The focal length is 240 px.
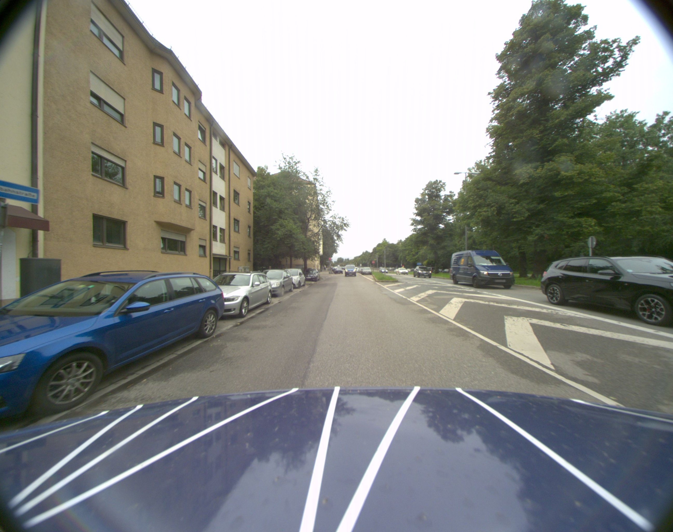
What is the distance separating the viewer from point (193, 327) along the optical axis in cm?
472

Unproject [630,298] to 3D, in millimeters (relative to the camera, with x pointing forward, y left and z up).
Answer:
(5972, -7396, -761)

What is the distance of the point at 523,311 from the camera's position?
8105 millimetres

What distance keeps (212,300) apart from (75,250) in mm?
7309

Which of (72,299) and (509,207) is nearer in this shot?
(72,299)

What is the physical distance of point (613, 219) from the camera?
48.5ft

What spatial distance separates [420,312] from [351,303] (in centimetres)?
339

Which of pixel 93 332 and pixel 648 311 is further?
pixel 648 311

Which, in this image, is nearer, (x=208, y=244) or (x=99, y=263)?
(x=99, y=263)

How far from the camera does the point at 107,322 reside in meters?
3.22

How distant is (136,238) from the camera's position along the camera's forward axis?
11.2m

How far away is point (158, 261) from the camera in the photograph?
12.7 m

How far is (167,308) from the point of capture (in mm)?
4261

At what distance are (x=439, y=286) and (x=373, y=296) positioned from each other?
7.65 meters

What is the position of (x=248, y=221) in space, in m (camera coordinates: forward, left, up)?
(26.58, 10.03, 5.24)

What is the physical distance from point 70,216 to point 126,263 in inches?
110

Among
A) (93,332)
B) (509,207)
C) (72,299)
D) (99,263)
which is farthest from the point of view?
(509,207)

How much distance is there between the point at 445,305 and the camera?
30.7 ft

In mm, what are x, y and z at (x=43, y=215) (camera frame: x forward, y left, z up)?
(7592, 9455, 1710)

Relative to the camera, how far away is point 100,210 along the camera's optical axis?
31.1 ft

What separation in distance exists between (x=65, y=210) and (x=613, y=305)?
55.4 feet

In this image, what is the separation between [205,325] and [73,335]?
251cm

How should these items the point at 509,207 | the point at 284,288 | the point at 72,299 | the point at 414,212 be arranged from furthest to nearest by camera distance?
the point at 414,212 → the point at 509,207 → the point at 284,288 → the point at 72,299
